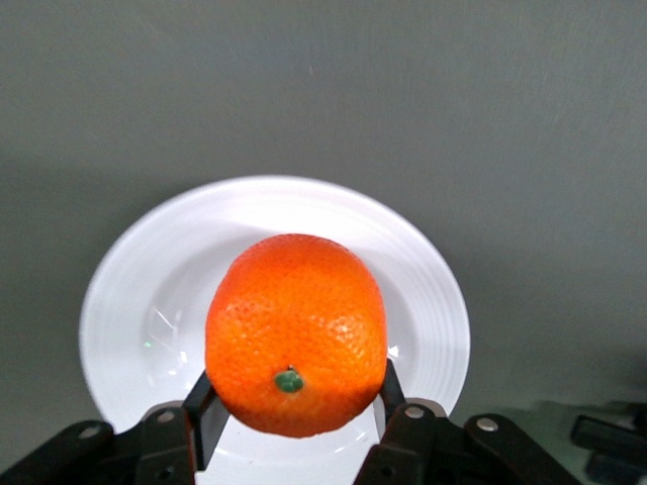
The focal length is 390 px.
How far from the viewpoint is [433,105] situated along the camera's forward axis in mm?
214

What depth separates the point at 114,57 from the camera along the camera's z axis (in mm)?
199

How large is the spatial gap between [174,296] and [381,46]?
0.178 metres

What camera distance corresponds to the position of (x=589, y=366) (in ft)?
0.916

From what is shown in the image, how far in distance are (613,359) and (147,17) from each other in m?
0.363

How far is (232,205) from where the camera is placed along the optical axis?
198mm

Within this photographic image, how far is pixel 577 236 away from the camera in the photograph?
0.245 meters

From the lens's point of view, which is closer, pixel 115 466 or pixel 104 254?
pixel 115 466

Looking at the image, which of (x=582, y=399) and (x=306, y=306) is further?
(x=582, y=399)

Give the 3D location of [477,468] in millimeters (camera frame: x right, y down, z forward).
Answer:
(39, 58, 101)

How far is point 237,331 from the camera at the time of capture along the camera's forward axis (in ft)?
0.394

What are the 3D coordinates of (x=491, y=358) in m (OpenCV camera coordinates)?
(0.115, 0.078, 0.272)

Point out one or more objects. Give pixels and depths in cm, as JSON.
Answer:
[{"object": "plate", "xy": [122, 293], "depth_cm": 21.0}, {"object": "orange", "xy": [296, 330], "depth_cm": 11.8}]

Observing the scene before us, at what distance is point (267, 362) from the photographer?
119 mm

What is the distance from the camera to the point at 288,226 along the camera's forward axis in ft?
0.673

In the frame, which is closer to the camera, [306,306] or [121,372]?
[306,306]

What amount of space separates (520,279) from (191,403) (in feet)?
0.701

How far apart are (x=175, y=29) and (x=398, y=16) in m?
0.113
